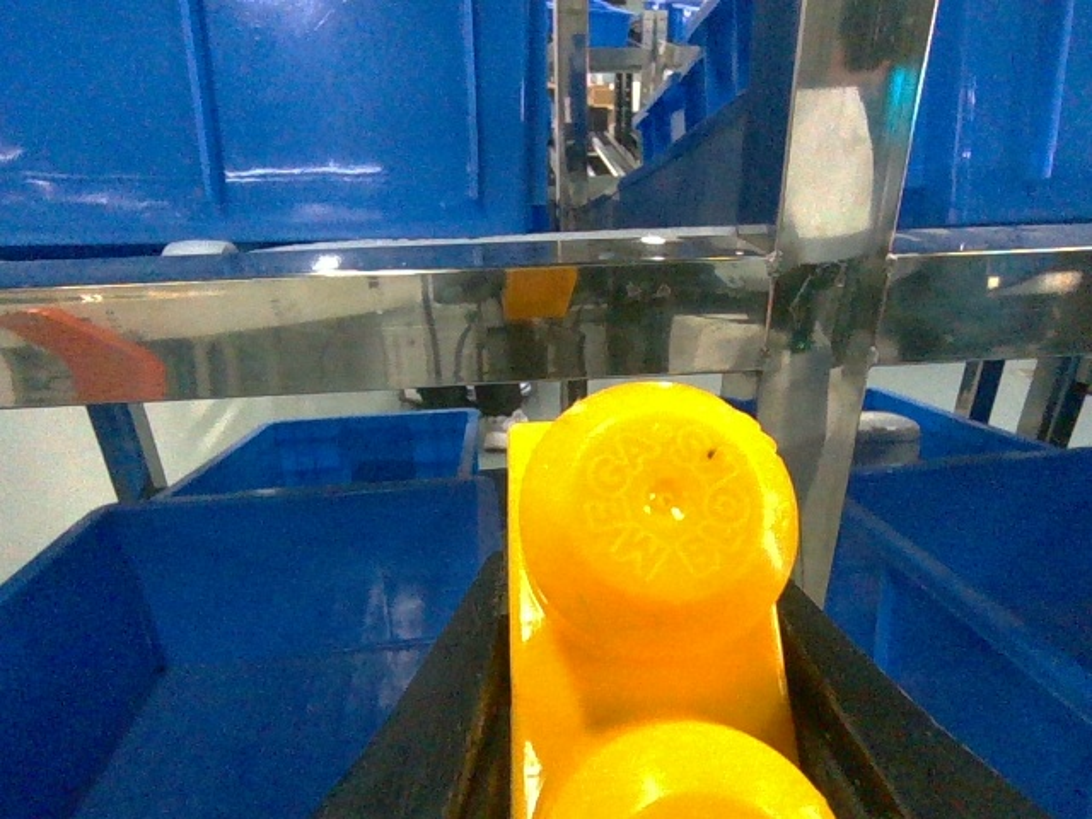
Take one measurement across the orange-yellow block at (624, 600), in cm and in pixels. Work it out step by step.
True span ≈ 2.8 cm
Opposite edges: (509, 602), (777, 599)
Apparent span = √((777 − 509)² + (602 − 599)²) = 268 px
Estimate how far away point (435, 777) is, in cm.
6.0
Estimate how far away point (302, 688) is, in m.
0.63
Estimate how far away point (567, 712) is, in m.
0.07
